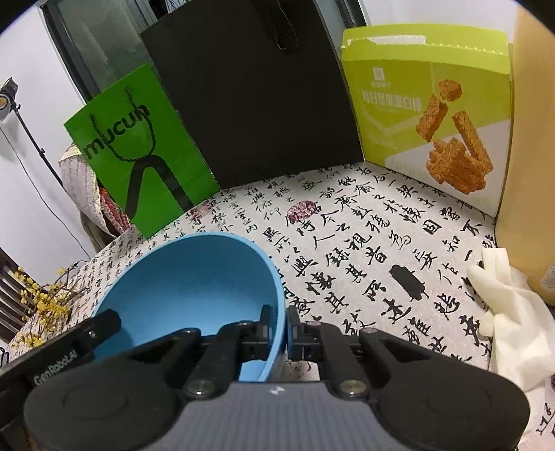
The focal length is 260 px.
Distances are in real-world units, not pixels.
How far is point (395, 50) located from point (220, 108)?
0.264 meters

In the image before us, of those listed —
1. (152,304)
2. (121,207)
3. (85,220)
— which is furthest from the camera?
(85,220)

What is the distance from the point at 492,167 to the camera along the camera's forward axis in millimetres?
181

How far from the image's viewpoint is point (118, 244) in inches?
19.92

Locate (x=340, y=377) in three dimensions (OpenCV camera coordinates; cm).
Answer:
(1.6, 3.3, 5.9)

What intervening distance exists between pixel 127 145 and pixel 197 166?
136 mm

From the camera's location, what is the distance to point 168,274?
187 millimetres

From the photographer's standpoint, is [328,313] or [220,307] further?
[328,313]

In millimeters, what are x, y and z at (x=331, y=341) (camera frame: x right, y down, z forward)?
(18, 31, 84)

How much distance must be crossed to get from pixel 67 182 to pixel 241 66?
0.961 meters

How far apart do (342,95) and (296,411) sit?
0.360m

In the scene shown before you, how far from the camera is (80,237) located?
4.953 feet

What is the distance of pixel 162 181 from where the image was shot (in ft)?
1.371

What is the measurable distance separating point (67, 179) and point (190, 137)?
81.8 centimetres

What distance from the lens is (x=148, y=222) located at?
1.455 feet

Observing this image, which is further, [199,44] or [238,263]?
[199,44]

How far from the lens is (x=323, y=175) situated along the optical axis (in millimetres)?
382

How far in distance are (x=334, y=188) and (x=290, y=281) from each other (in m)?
0.158

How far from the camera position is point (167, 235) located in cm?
43.6

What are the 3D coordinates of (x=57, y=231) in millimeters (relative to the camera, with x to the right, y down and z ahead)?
(-1535, -131, 1293)

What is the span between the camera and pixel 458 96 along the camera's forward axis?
16.7cm

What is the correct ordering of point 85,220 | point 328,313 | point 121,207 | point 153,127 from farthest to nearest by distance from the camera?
point 85,220 → point 121,207 → point 153,127 → point 328,313

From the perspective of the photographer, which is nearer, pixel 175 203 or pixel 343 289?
pixel 343 289
